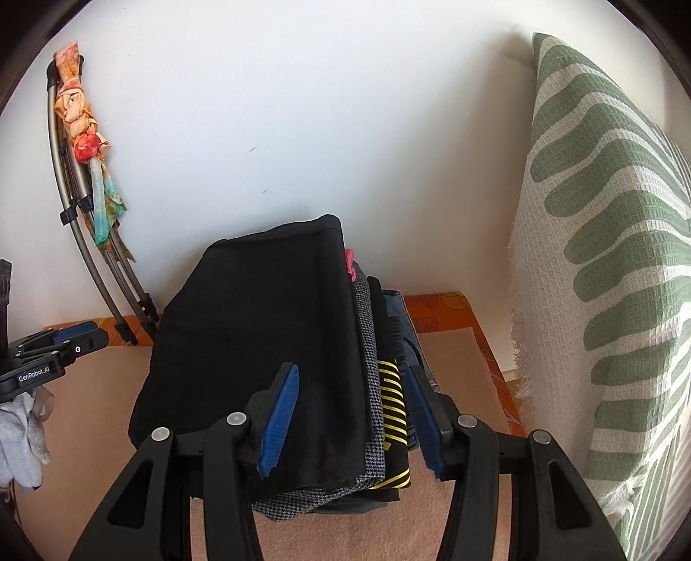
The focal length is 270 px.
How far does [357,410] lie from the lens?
151mm

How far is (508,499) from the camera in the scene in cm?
17.4

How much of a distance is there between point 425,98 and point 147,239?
0.406 metres

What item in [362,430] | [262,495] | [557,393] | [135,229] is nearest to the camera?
[262,495]

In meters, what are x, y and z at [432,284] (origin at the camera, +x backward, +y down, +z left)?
(-0.397, -0.024, -0.127)

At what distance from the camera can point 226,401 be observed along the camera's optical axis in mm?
160

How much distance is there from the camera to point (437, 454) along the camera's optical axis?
0.213 ft

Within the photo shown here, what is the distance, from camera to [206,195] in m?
0.273

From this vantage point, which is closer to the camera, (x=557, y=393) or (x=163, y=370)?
(x=163, y=370)

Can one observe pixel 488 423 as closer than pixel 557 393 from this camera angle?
No

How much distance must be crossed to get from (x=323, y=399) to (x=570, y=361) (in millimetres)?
232

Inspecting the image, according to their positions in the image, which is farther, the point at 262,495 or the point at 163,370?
the point at 163,370

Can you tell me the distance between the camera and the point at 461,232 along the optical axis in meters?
0.328

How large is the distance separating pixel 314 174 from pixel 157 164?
206 mm

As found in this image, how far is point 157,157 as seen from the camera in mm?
229

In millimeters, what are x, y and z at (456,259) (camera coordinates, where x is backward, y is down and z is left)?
(-361, -59, -154)

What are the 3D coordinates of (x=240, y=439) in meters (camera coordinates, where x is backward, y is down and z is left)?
(-0.064, 0.040, 0.031)

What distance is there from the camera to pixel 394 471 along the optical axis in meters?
0.156

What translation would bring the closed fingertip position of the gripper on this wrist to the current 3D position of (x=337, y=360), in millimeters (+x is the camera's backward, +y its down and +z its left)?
(-44, 4, 9)

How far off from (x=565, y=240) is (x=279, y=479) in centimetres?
29.2

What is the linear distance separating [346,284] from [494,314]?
351mm

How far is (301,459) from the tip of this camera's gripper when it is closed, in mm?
56

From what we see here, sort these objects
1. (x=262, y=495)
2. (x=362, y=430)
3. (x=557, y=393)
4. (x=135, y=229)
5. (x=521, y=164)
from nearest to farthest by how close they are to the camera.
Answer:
(x=262, y=495) < (x=362, y=430) < (x=557, y=393) < (x=521, y=164) < (x=135, y=229)

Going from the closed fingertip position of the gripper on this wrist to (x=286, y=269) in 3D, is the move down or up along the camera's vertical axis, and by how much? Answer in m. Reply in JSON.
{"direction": "up", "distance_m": 0.064}

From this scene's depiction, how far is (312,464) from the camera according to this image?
120 millimetres

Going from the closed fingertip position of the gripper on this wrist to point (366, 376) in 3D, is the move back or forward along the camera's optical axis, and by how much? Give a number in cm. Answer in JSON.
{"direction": "forward", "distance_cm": 5.2}

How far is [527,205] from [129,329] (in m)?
0.586
